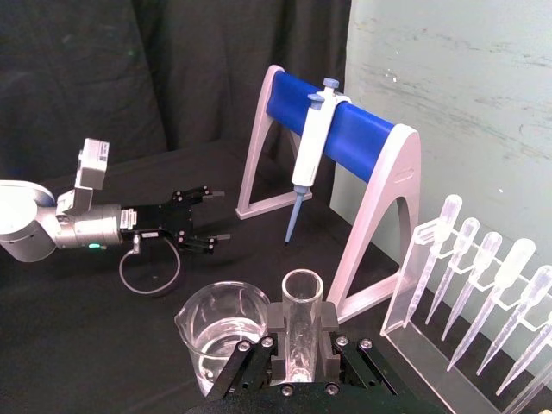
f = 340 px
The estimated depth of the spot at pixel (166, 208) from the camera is 49 centimeters.
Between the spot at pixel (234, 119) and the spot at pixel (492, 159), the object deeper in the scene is the spot at pixel (234, 119).
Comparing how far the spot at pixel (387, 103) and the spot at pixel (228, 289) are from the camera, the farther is the spot at pixel (387, 103).
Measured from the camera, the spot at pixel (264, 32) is 81 centimeters away.
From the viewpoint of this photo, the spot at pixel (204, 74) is 83 centimeters away.
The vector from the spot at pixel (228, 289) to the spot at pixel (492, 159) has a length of 58 centimeters.
